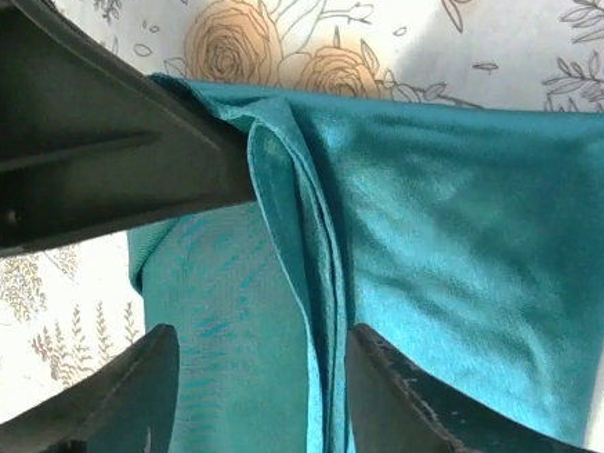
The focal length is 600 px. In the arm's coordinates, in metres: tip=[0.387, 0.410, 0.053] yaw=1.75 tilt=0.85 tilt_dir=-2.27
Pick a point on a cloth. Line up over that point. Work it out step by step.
Cloth: at (436, 227)
Spot straight below the gripper: (337, 296)
Gap right in the image ≈ 0.028 m
Gap up in the image ≈ 0.024 m
Image right, in the arm's axes = (cos(yaw), sin(yaw)) = (cos(1.75), sin(1.75)) = (-0.178, 0.984)
Image up, in the arm's axes = (-sin(yaw), cos(yaw)) = (-0.984, -0.178)
Move = gap right × image right + gap up × image up = 0.028 × (-0.178, 0.984) + 0.024 × (-0.984, -0.178) = (-0.029, 0.023) m
Goal = tip + move = (0.387, 0.410) + (-0.029, 0.023) = (0.358, 0.433) m
Length of the move = √((-0.029)² + 0.023²) = 0.037 m
Lined up before the move (within 0.02 m)? 0.037 ≥ 0.02, so no
